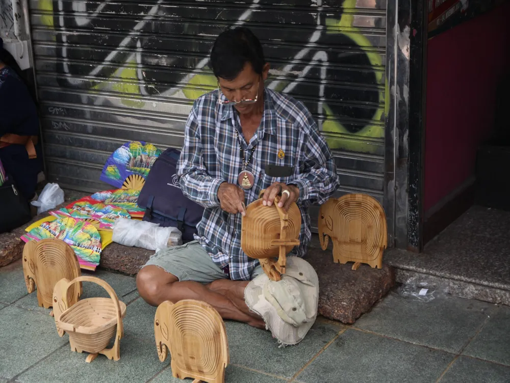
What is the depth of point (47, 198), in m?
5.090
